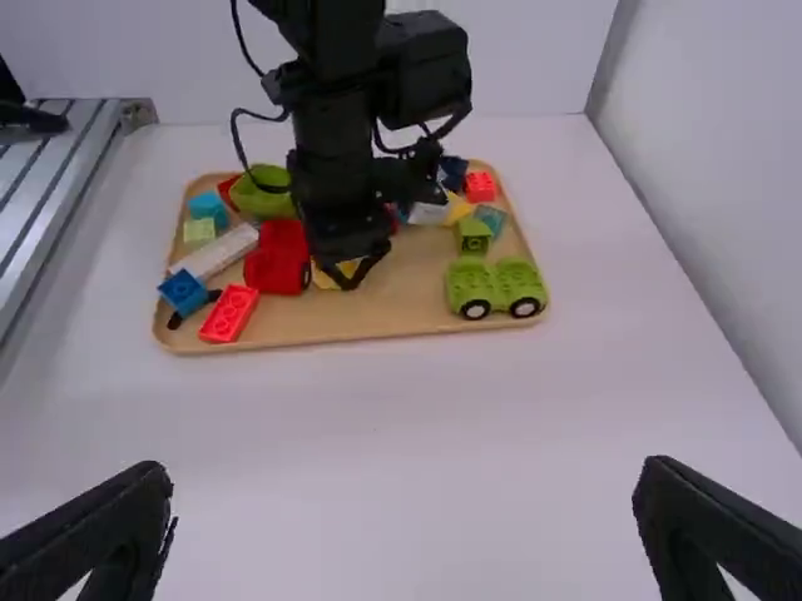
### Scanning the photo from the right edge inward, does the red block near [229, 316] show up later than the green car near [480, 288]?
(a) yes (b) no
a

### In a horizontally mirrored copy of this shot, the green car sits on which side of the blue block near [182, 291], right or left?
(a) left (b) right
a

